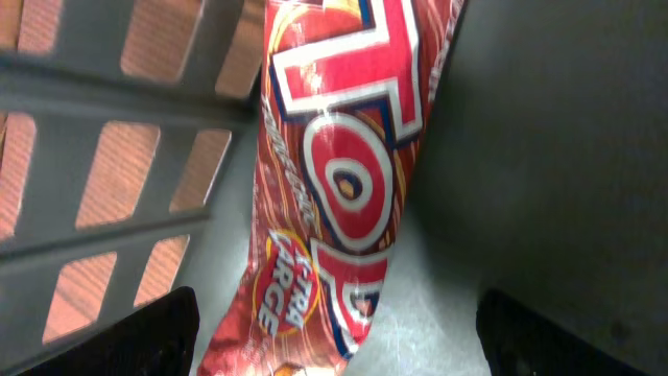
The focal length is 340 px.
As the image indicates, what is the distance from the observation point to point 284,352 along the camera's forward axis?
9.4 centimetres

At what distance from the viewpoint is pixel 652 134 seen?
74 millimetres

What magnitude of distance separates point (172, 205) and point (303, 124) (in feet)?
0.157

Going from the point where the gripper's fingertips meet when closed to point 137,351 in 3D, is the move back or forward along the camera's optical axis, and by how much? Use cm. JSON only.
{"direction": "back", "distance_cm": 2.5}

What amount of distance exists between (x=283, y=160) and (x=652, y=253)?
0.088 meters

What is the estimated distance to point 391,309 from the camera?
10.2 cm

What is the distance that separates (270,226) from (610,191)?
0.084 m

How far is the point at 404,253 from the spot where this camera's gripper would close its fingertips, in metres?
0.026

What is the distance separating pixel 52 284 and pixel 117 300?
0.076 ft

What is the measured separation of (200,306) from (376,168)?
0.090 meters

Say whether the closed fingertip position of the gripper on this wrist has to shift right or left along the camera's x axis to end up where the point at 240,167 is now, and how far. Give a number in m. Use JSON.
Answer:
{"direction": "left", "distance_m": 0.029}

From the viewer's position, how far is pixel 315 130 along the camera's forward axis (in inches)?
2.98

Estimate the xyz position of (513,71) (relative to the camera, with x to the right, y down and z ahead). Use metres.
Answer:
(0.043, -0.029, 0.082)

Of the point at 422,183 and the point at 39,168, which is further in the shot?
the point at 422,183

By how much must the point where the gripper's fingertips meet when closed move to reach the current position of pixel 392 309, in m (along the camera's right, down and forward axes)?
(0.018, 0.003, 0.007)

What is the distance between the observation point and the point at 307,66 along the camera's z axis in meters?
0.072

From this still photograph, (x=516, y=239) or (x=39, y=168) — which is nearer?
(x=39, y=168)

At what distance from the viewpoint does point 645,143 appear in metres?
0.075

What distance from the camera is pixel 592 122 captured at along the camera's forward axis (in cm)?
7.8

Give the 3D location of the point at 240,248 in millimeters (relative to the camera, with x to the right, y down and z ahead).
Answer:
(-32, 20, 113)

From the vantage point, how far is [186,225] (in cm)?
10.5

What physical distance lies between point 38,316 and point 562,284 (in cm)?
12.9

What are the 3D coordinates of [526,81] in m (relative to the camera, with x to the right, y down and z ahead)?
(0.046, -0.026, 0.082)

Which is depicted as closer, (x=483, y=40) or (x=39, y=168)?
(x=39, y=168)

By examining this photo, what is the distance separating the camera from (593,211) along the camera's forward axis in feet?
0.262
